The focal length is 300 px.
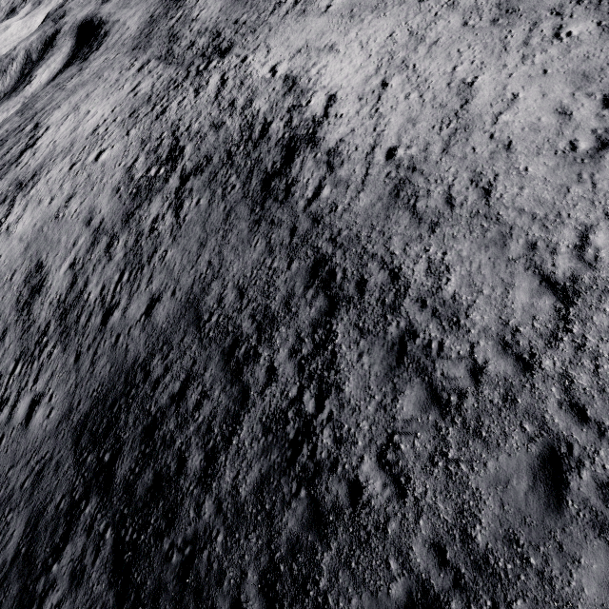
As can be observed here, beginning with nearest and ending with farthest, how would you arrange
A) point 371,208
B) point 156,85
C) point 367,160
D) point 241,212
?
1. point 371,208
2. point 367,160
3. point 241,212
4. point 156,85

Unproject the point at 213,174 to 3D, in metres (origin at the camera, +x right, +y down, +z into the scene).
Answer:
(-5.04, -7.20, 16.88)

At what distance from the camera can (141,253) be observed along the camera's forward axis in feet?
53.0

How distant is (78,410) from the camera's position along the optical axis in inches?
524

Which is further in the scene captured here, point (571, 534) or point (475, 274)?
point (475, 274)

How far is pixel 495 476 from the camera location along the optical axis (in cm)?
648

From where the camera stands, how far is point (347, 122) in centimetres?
1465

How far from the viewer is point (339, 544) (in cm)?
707

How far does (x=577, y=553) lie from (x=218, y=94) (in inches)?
1105

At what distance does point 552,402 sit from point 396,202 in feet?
25.0

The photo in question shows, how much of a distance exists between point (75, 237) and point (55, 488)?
14.8 m

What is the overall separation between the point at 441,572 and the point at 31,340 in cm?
2133

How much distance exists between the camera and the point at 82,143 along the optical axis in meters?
27.2

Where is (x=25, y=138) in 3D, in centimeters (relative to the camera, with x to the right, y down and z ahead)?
(-3224, -1917, 3516)

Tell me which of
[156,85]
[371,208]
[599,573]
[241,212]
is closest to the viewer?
[599,573]

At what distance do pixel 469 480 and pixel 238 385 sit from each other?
22.6ft

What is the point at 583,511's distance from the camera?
5719 mm

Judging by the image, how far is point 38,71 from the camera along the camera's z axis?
7331 centimetres

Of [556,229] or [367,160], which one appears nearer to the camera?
[556,229]

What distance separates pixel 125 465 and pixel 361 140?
16098 millimetres

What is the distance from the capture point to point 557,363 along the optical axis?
6.95 m

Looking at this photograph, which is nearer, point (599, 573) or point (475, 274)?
point (599, 573)

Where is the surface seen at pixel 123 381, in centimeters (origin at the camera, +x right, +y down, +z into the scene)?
(-762, 322, 1280)
